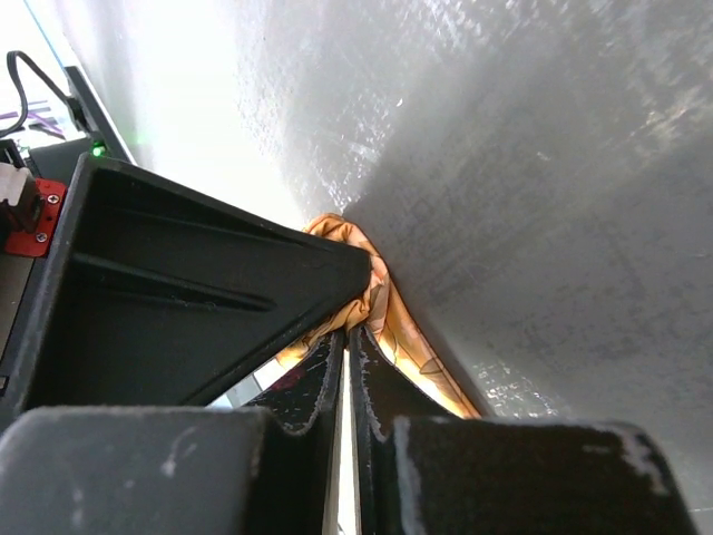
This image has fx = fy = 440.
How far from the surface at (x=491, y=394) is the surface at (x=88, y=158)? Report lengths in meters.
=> 0.117m.
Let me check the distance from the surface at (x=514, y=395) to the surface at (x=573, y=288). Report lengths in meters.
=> 0.039m.
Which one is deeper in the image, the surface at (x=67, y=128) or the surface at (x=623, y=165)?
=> The surface at (x=67, y=128).
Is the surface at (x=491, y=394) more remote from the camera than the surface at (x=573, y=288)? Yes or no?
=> Yes.
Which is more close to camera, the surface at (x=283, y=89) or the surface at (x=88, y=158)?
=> The surface at (x=88, y=158).
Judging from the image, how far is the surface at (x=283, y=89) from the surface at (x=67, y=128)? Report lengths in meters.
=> 0.428m.
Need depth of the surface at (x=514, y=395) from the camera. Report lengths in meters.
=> 0.115m.
